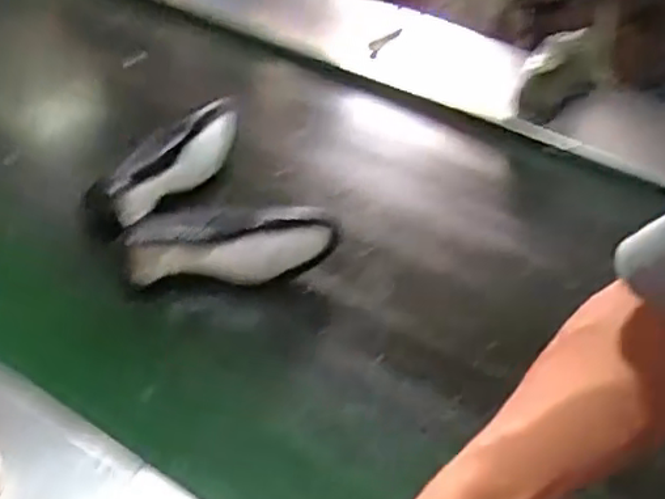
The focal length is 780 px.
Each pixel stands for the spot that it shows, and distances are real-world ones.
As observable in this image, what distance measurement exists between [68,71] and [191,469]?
38.07 inches

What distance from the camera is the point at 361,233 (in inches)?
39.77

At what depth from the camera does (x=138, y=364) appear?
855 millimetres

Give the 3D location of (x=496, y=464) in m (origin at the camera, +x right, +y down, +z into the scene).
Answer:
(0.085, 0.111, 0.397)

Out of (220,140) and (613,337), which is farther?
(220,140)

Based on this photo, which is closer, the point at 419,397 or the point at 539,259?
the point at 419,397

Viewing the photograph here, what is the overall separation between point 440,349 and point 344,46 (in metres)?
0.683

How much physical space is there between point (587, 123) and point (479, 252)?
322mm

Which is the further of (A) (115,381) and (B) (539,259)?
(B) (539,259)

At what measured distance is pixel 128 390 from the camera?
830mm

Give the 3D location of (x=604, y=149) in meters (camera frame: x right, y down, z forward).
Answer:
(0.406, -0.147, 1.172)

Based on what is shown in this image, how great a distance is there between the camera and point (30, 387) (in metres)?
0.765

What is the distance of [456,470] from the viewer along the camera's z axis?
39.6 cm

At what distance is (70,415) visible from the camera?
746 mm

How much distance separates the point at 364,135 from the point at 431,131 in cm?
10.5

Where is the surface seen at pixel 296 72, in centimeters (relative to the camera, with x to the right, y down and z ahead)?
(-5.8, -28.2, 126.7)

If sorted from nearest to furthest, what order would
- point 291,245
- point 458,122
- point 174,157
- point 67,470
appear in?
point 67,470, point 291,245, point 174,157, point 458,122

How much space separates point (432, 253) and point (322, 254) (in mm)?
162

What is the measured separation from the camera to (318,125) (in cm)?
123.3

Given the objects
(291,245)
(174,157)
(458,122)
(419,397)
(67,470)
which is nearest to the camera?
(67,470)

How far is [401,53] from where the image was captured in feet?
4.532

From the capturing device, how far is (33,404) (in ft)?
2.440

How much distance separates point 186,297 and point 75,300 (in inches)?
5.06
